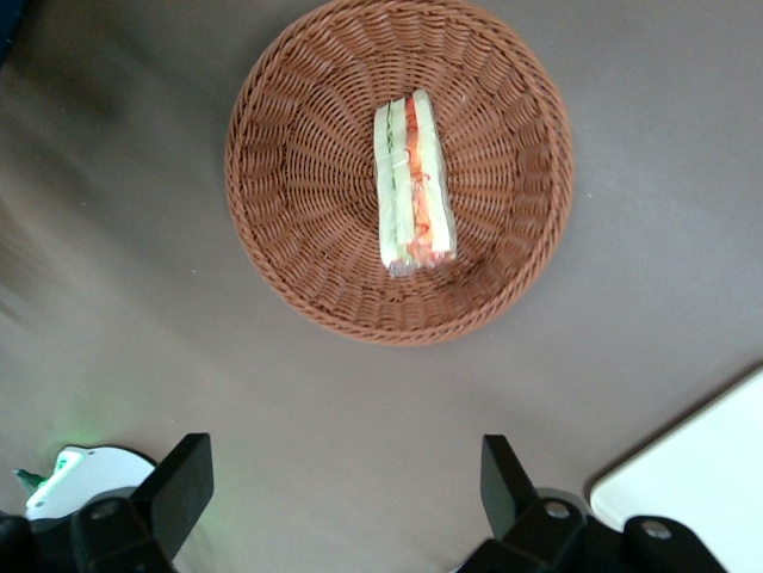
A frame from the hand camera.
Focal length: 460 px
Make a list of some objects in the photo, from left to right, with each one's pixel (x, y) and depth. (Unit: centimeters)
1. brown wicker basket: [302, 195]; 44.3 cm
2. wrapped sandwich: [416, 221]; 33.3 cm

